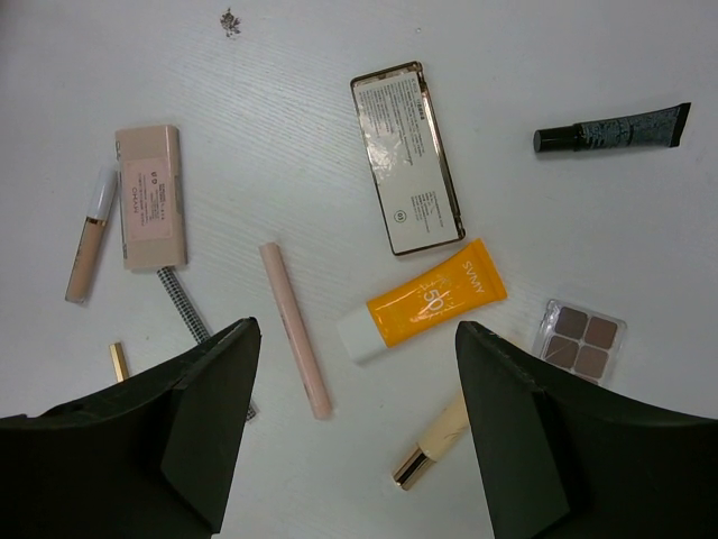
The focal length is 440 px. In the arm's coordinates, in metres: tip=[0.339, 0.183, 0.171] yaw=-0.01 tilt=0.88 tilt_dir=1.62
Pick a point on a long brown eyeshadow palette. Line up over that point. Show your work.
Long brown eyeshadow palette: at (579, 339)
Going straight down, the gripper lands at: (375, 304)
Gap right in the image ≈ 0.137 m
Gap up in the image ≈ -0.026 m
Image right, in the arm's axes = (cos(yaw), sin(yaw)) = (cos(-0.01), sin(-0.01)) = (1.000, -0.010)
Image up, in the arm's axes = (-sin(yaw), cos(yaw)) = (0.010, 1.000)
Move = gap right * image right + gap up * image up = 0.137 * (1.000, -0.010) + (-0.026) * (0.010, 1.000) = (0.137, -0.027) m
New position = tip + move = (0.339, 0.183) + (0.137, -0.027) = (0.476, 0.156) m
Distance to move = sqrt(0.137^2 + (-0.027)^2) = 0.140 m
Lined up before the move (within 0.02 m)? 0.140 >= 0.02, so no
